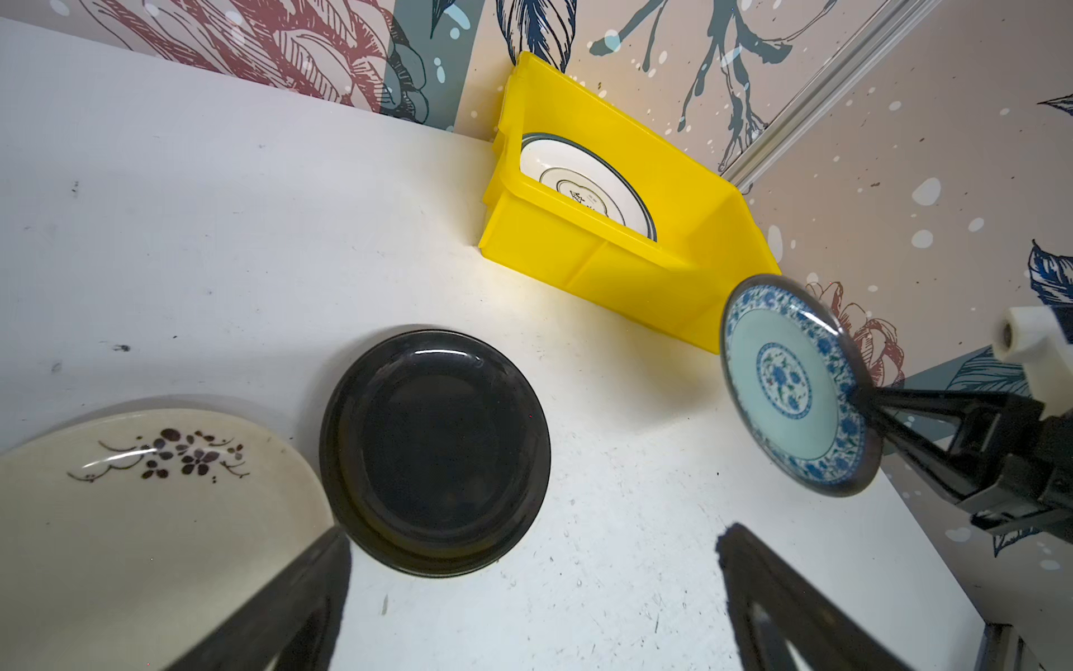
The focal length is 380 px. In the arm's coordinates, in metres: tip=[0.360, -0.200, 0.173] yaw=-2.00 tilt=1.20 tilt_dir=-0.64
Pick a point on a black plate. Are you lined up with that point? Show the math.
Black plate: at (433, 431)
Where the gripper would land, going straight down: (392, 605)
Gap right in the picture ≈ 0.005 m
Gap up in the picture ≈ 0.092 m
Picture right, in the arm's axes = (cos(yaw), sin(yaw)) = (cos(-2.00), sin(-2.00)) = (-0.416, -0.909)
Picture up, in the arm's axes = (-sin(yaw), cos(yaw)) = (0.909, -0.416)
Move = gap right · picture right + gap up · picture up = 0.005 · (-0.416, -0.909) + 0.092 · (0.909, -0.416) = (0.082, -0.043) m
Goal = tip + move = (0.360, -0.200) + (0.082, -0.043) = (0.442, -0.243) m
Length of the move = √(0.082² + (-0.043)²) = 0.093 m
Lined up (within 0.02 m)? 0.093 ≥ 0.02, so no
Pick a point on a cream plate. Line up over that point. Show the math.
Cream plate: at (158, 509)
Where the gripper would land, going straight down: (392, 605)
Gap right in the picture ≈ -0.118 m
Gap up in the picture ≈ 0.032 m
Picture right, in the arm's axes = (cos(yaw), sin(yaw)) = (cos(-2.00), sin(-2.00)) = (-0.416, -0.909)
Picture up, in the arm's axes = (-sin(yaw), cos(yaw)) = (0.909, -0.416)
Move = gap right · picture right + gap up · picture up = -0.118 · (-0.416, -0.909) + 0.032 · (0.909, -0.416) = (0.078, 0.094) m
Goal = tip + move = (0.360, -0.200) + (0.078, 0.094) = (0.438, -0.106) m
Length of the move = √(0.078² + 0.094²) = 0.122 m
Lined up to begin with (within 0.02 m)? 0.122 ≥ 0.02, so no
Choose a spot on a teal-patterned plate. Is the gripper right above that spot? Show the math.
Teal-patterned plate: at (795, 369)
Where the gripper would land, going straight down: (392, 605)
Gap right in the picture ≈ 0.247 m
Gap up in the picture ≈ 0.138 m
Picture right, in the arm's axes = (cos(yaw), sin(yaw)) = (cos(-2.00), sin(-2.00)) = (-0.416, -0.909)
Picture up, in the arm's axes = (-sin(yaw), cos(yaw)) = (0.909, -0.416)
Move = gap right · picture right + gap up · picture up = 0.247 · (-0.416, -0.909) + 0.138 · (0.909, -0.416) = (0.023, -0.282) m
Goal = tip + move = (0.360, -0.200) + (0.023, -0.282) = (0.383, -0.482) m
Length of the move = √(0.023² + (-0.282)²) = 0.283 m
Lined up (within 0.02 m)? 0.283 ≥ 0.02, so no
